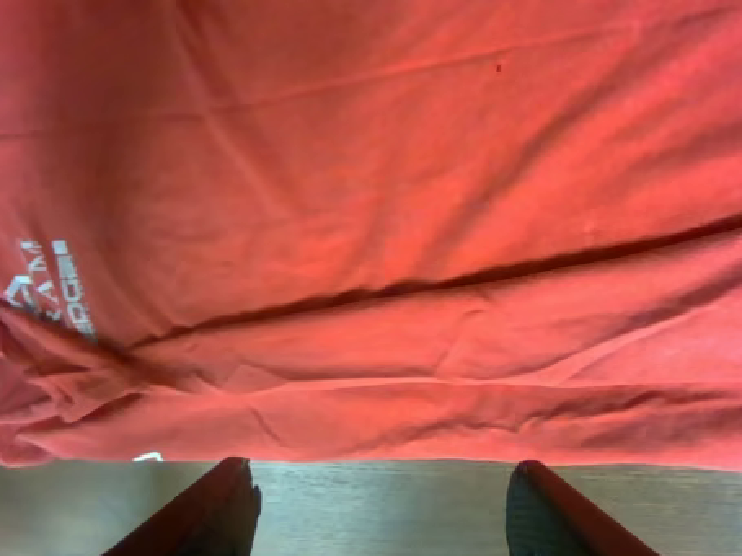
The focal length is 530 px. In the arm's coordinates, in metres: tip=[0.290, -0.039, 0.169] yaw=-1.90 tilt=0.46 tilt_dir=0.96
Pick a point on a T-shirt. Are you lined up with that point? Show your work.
T-shirt: at (375, 229)
Spot straight below the gripper: (544, 264)
Gap right in the image ≈ -0.089 m
Gap up in the image ≈ 0.009 m
Image right, in the arm's axes = (cos(yaw), sin(yaw)) = (cos(-1.90), sin(-1.90)) = (-0.323, -0.946)
Image up, in the arm's axes = (-sin(yaw), cos(yaw)) = (0.946, -0.323)
Move = gap right × image right + gap up × image up = -0.089 × (-0.323, -0.946) + 0.009 × (0.946, -0.323) = (0.037, 0.081) m
Target = tip + move = (0.290, -0.039) + (0.037, 0.081) = (0.327, 0.042) m
Length of the move = √(0.037² + 0.081²) = 0.089 m
Lined up (within 0.02 m)? 0.089 ≥ 0.02, so no
